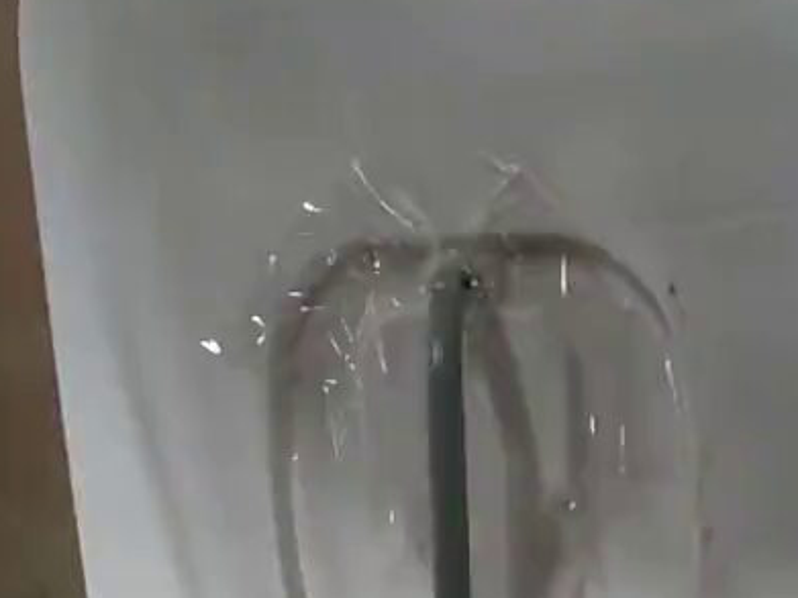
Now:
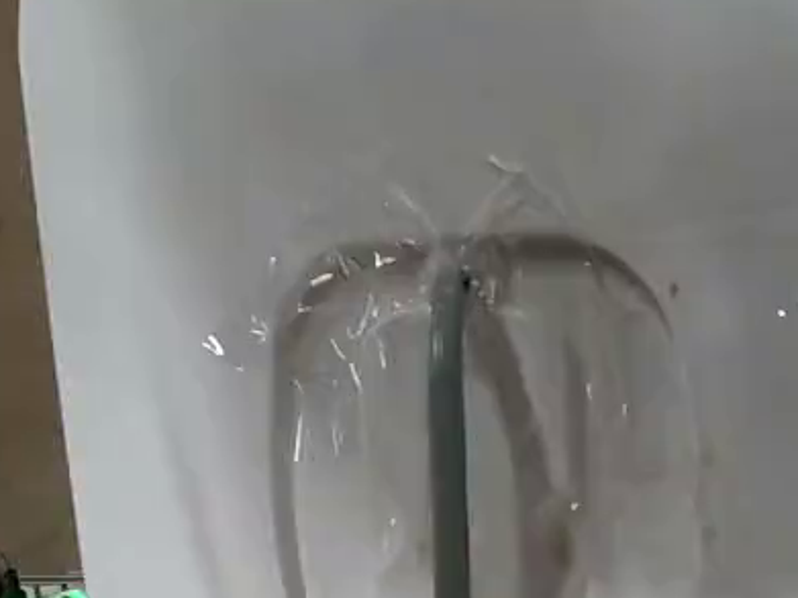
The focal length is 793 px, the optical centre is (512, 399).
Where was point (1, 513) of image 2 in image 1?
out of view
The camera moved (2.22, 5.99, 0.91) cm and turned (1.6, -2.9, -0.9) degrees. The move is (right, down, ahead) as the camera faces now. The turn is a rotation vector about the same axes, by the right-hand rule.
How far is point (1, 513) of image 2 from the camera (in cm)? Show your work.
In image 1: out of view, so can't triangulate
Depth by eye ≈ 67.1 cm
